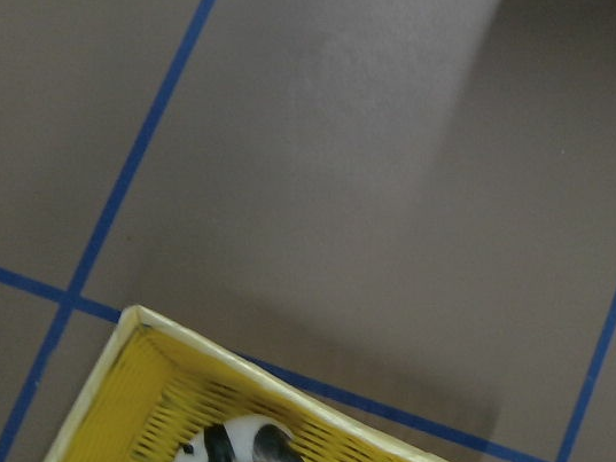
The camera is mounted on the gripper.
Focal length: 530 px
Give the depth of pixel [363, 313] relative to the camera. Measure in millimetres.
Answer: approximately 408 millimetres
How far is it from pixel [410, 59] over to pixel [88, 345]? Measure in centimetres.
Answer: approximately 32.8 centimetres
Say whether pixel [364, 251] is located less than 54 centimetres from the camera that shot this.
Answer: yes
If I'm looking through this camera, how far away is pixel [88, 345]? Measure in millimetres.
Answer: approximately 388 millimetres
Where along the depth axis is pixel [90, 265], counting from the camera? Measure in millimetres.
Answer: approximately 390 millimetres
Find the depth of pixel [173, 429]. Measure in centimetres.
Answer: approximately 38.4 centimetres
